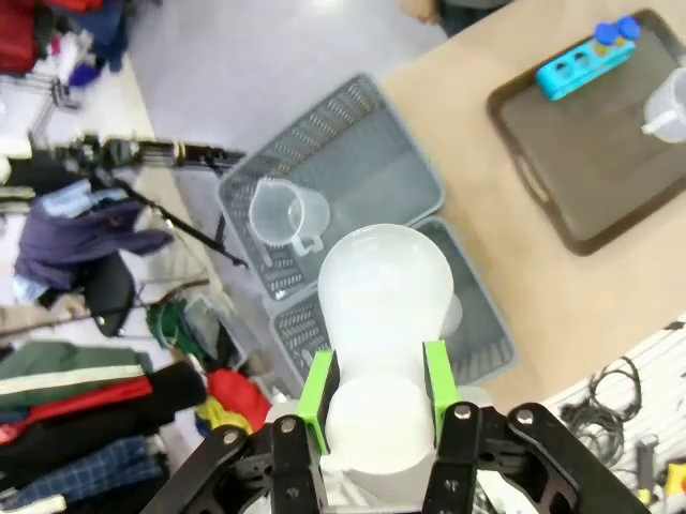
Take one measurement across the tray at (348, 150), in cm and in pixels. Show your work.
True span ≈ 32.1 cm
Opposite edges: (238, 239), (409, 135)
Span in pixels = √((409 - 238)² + (239 - 135)²) = 200 px
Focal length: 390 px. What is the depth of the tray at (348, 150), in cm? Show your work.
Distance = focal length · true span / span in pixels = 390 · 32.1 / 200 = 62.6 cm
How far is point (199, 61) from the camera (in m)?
1.857
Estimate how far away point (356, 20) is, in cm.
152.8
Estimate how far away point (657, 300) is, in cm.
48.2
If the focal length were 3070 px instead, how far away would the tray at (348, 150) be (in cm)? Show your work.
Distance = focal length · true span / span in pixels = 3070 · 32.1 / 200 = 492.7 cm
